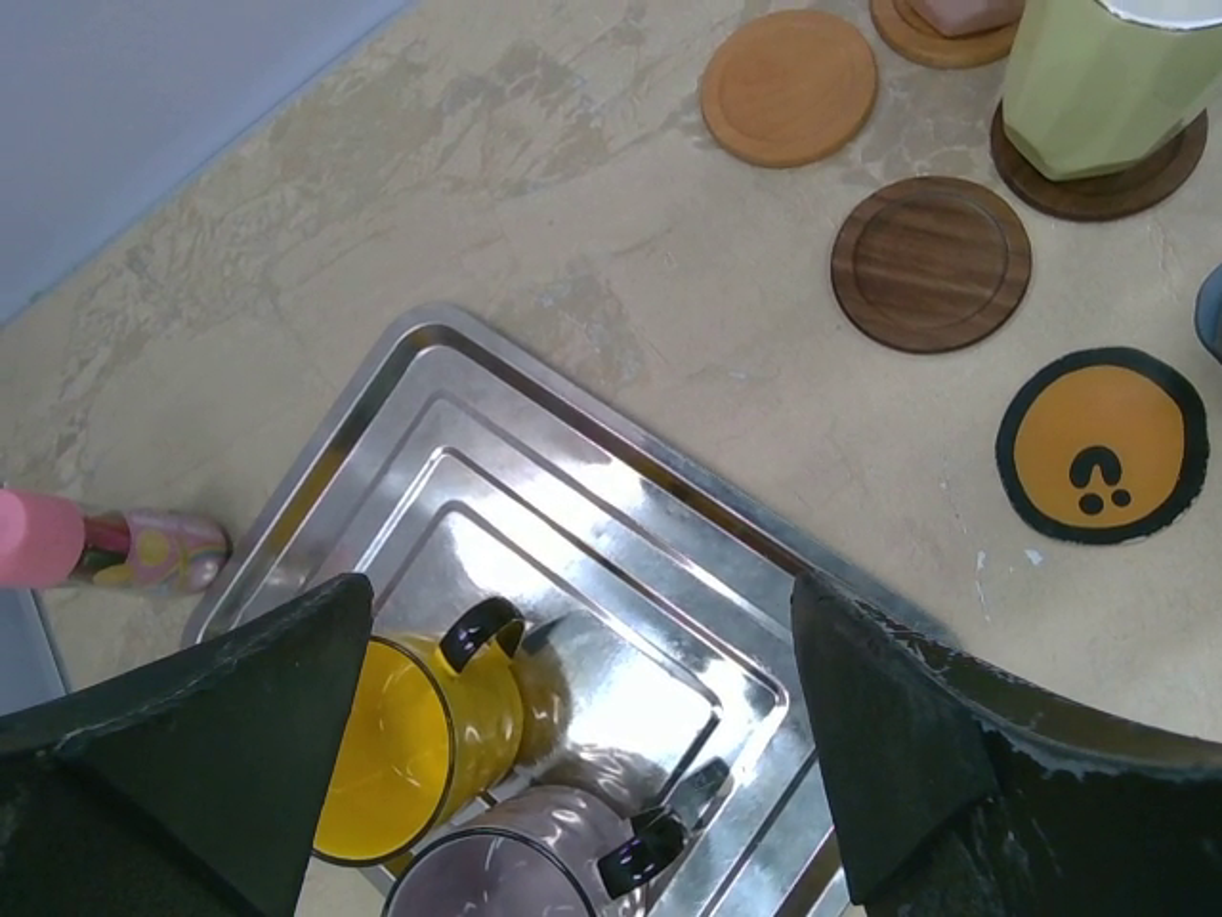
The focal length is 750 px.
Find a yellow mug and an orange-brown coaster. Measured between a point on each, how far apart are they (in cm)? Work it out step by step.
Yellow mug: at (392, 746), depth ≈ 37.0 cm
Orange-brown coaster: at (791, 81), depth ≈ 38.7 cm
Difference in the image plane ≈ 39.8 cm
Depth difference = 38.7 − 37.0 = 1.7 cm
Distance = √(difference in the image plane² + depth difference²) = √(39.8² + 1.7²) = 39.8 cm
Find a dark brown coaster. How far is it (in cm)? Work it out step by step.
Position in the image: (930, 256)
Opposite edges: (833, 265), (1030, 265)
Apparent size = 1030 − 833 = 197 px
Actual size ≈ 8.9 cm
Distance from the camera = focal length × actual size ÷ apparent size = 750 × 8.9 ÷ 197 = 33.9 cm
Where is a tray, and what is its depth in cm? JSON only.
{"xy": [461, 476], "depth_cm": 39.8}
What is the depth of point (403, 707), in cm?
37.1
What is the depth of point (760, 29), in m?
0.397
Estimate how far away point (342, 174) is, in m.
0.456
